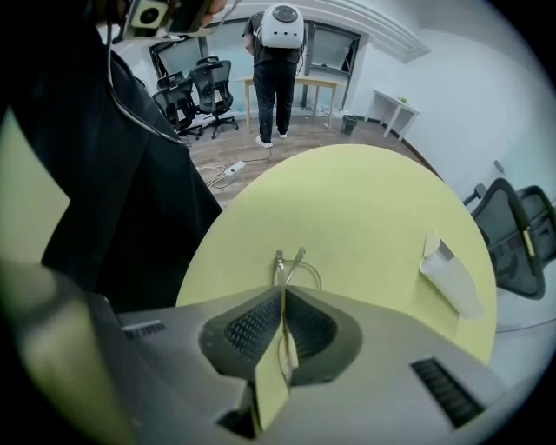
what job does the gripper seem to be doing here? it looks like it's handling a thin cable at the tabletop.
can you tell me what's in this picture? a fisheye view from a gripper over a round yellow-green table with a cable and a piece of white paper or packaging on it, in an office-like room with mesh chairs and people standing around.
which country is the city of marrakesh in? marrakesh is in morocco.
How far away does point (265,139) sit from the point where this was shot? 137.9 centimeters
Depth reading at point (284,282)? 14.2 centimeters
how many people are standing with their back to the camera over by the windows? just one
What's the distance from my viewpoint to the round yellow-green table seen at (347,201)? 19.6 centimeters
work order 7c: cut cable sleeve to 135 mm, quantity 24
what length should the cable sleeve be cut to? 135 mm
